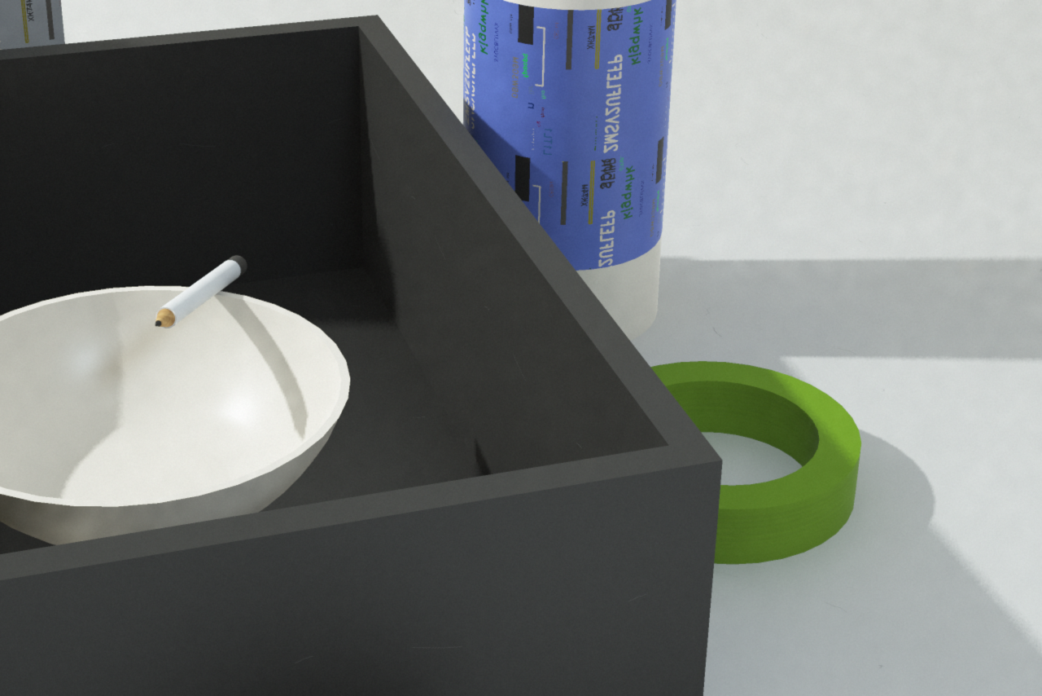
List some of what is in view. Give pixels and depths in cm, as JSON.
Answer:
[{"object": "pen", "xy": [200, 292], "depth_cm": 70.0}]

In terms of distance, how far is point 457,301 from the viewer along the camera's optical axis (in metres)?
0.780

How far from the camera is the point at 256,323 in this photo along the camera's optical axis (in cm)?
71.9

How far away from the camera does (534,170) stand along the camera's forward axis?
83.0cm

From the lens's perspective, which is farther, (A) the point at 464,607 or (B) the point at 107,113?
(B) the point at 107,113

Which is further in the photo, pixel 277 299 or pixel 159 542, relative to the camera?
pixel 277 299

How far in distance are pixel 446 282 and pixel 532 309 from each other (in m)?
0.110

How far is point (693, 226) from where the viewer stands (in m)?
0.982

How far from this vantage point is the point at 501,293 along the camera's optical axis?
0.721m

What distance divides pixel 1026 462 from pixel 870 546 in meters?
0.093

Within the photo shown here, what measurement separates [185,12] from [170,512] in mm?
675

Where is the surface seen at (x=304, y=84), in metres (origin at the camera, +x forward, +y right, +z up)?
(0.878, -0.094, 0.115)

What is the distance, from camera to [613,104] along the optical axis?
81.8cm

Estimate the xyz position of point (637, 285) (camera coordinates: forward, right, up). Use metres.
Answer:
(0.870, 0.050, 0.027)

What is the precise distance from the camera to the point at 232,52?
86.1cm

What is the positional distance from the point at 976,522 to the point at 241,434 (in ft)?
0.913

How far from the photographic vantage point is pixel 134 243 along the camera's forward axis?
2.914 feet
